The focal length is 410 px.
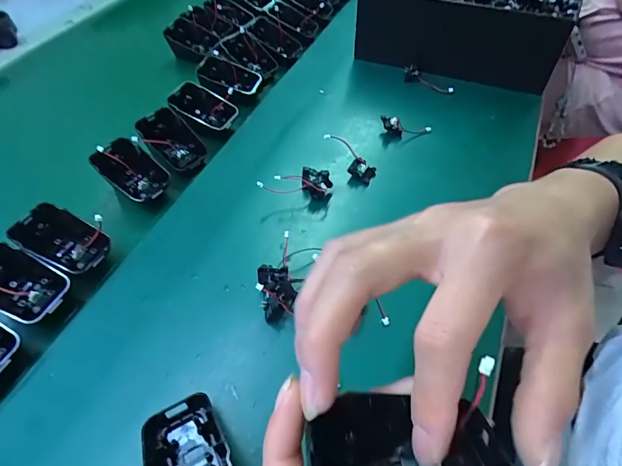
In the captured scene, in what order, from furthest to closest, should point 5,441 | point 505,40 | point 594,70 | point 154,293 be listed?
point 594,70, point 505,40, point 154,293, point 5,441

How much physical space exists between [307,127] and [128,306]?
0.256 metres

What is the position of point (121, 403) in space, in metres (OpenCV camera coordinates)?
(-0.129, 0.117, 0.278)

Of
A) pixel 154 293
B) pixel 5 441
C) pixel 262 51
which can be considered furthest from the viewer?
pixel 262 51

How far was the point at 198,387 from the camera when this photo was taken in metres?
0.277

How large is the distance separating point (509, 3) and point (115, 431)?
557mm

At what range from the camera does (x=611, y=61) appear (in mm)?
714

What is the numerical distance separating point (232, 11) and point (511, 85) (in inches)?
16.68

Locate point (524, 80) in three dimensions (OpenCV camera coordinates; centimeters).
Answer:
(24.5, -17.5, 46.6)

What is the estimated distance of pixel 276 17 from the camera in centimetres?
56.3

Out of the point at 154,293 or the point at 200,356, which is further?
the point at 154,293

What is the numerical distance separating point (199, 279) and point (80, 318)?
9.9cm

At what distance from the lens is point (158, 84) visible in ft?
1.833

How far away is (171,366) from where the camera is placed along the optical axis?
290mm

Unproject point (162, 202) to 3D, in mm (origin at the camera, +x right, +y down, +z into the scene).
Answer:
(-145, -30, 398)

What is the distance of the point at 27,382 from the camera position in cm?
29.1

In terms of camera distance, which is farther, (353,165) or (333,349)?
(353,165)

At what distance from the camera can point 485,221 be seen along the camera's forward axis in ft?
0.492

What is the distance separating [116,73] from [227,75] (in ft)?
0.637

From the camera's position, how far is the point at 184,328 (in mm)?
309

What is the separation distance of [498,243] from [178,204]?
0.318m

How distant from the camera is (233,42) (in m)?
0.527

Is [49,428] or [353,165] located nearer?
[49,428]
